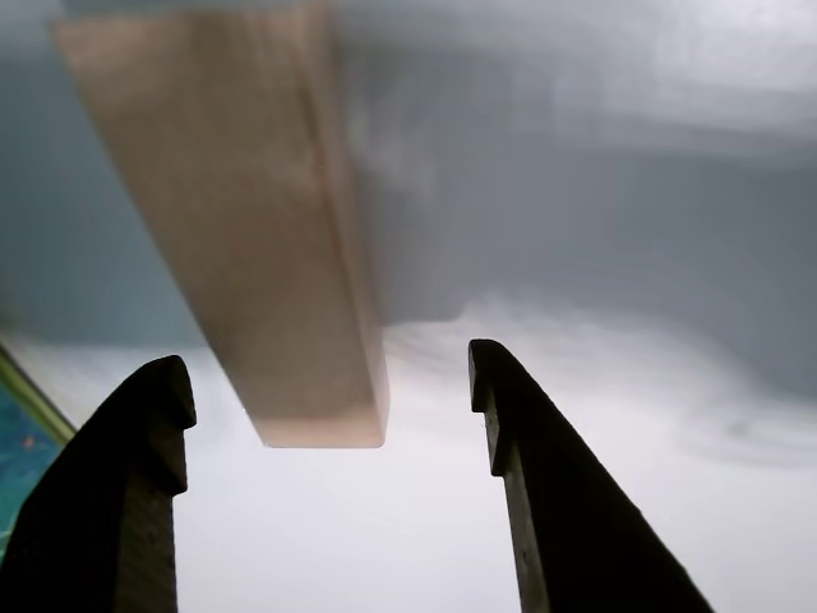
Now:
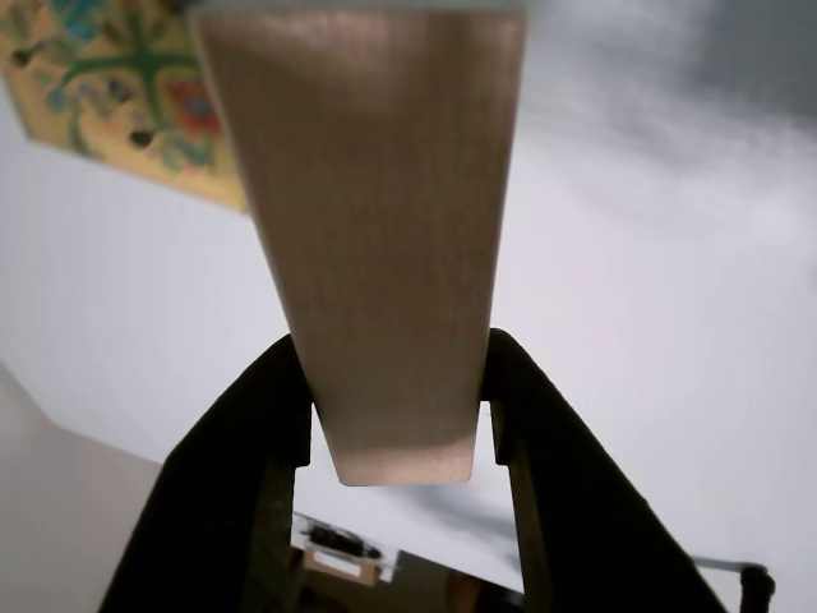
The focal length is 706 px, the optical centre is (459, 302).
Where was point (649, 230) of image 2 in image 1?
[411, 463]
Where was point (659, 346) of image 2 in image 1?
[485, 558]
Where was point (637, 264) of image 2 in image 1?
[415, 497]
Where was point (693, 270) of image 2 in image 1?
[492, 490]
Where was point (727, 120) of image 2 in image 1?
[468, 308]
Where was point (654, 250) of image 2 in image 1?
[429, 481]
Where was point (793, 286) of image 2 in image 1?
[642, 475]
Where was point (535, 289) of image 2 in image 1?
[308, 534]
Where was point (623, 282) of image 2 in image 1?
[407, 515]
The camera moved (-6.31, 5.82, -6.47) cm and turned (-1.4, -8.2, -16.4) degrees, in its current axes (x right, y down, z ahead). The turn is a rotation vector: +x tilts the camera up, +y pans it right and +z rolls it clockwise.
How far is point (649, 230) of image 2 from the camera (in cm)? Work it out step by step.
In image 1: (411, 463)
Lens distortion: small
Without the rotation = (411, 463) rotated by (1.4, 8.2, 16.4) degrees = (470, 439)
Parallax in y = 439 - 230 = 209 px
Pixels from centre = 439 - 302 = 137 px
Depth = (focal length · move down - pixels from centre · move ahead) / parallax = (706 · 5.82 - 137 · (-6.47)) / 209 = (4108.92 - (-886.39)) / 209 = 4995.31 / 209 = 23.9 cm
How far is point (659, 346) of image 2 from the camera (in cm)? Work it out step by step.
In image 1: (485, 558)
Lens distortion: too large to triangulate
Estimated depth ≈ 26.4 cm
